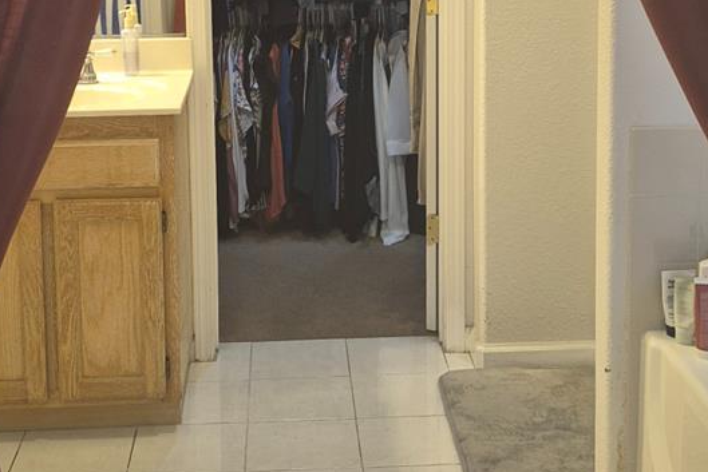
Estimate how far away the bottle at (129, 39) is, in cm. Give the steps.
Endpoints: (130, 2), (130, 75)
True span ≈ 21.5 cm
Span in pixels = 75 - 2 = 73 px
Focal length ≈ 1330 px
Depth = focal length · true span / span in pixels = 1330 · 21.5 / 73 = 391.7 cm
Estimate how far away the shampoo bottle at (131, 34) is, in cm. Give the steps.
Endpoints: (130, 3), (131, 75)
True span ≈ 21.4 cm
Span in pixels = √((131 - 130)² + (75 - 3)²) = 72 px
Depth = focal length · true span / span in pixels = 1330 · 21.4 / 72 = 395.3 cm
